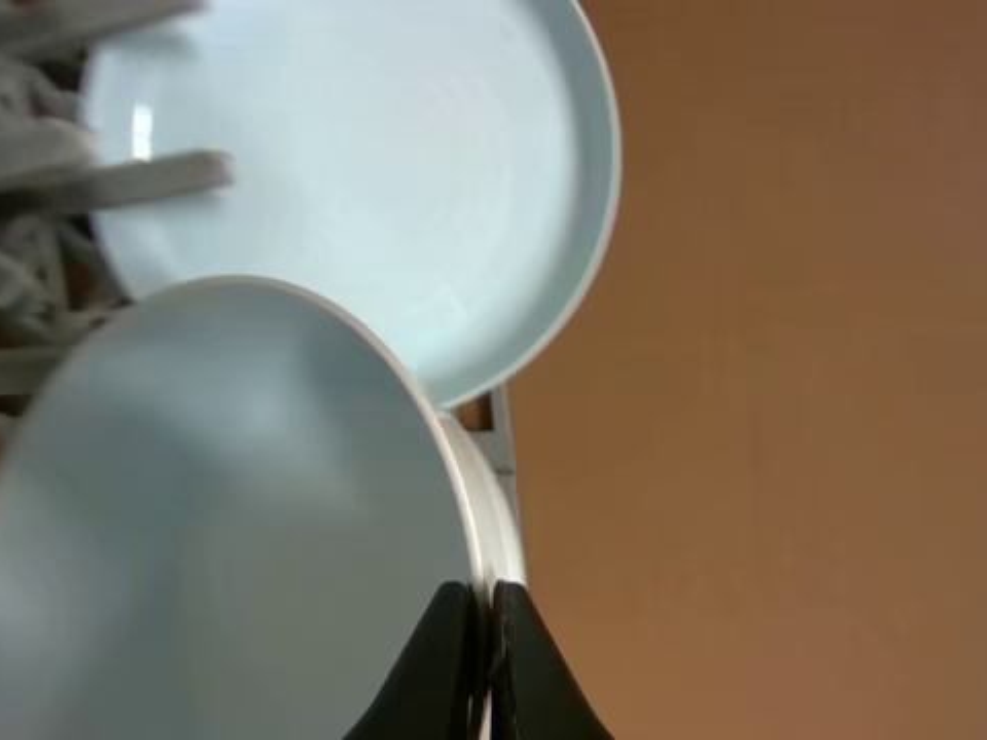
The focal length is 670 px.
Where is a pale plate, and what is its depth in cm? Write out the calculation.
Position in the image: (422, 167)
Opposite edges: (157, 203), (617, 203)
Apparent size = 617 - 157 = 460 px
Real size ≈ 16.8 cm
Depth = focal length × real size / apparent size = 670 × 16.8 / 460 = 24.5 cm
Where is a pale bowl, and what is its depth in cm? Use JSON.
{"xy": [216, 512], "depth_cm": 15.2}
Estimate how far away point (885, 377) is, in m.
0.41
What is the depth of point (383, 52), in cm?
24.5
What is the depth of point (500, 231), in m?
0.25
